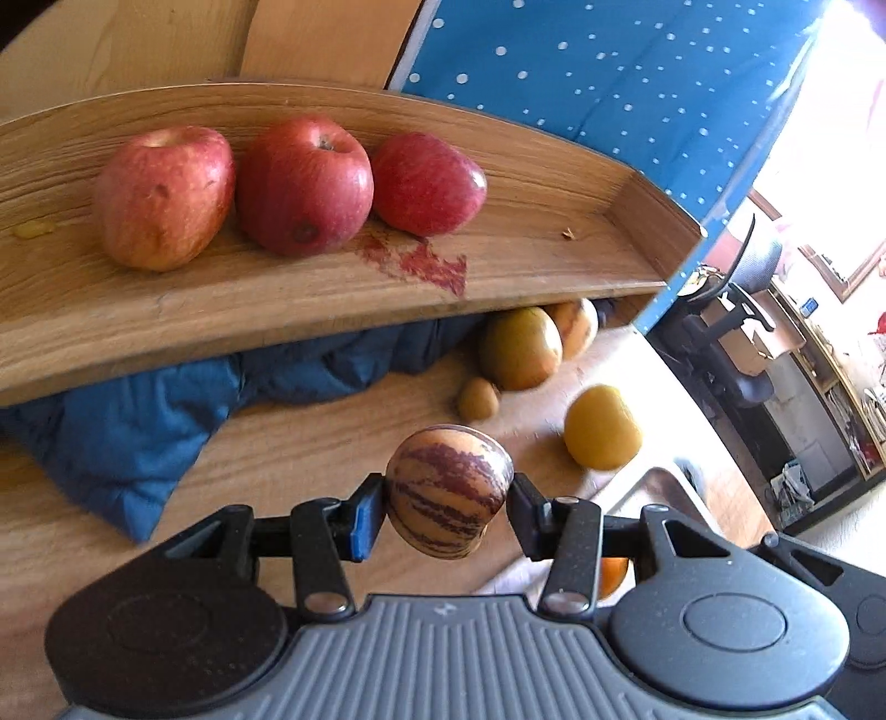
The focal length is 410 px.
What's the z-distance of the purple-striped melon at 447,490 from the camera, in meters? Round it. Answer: 0.12 m.
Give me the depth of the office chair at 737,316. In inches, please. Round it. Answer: 46 in.
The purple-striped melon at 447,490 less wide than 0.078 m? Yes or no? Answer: Yes.
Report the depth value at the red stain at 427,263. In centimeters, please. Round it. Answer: 22 cm.
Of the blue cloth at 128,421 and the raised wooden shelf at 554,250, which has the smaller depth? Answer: The blue cloth.
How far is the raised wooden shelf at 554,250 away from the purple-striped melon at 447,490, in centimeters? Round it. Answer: 24 cm.
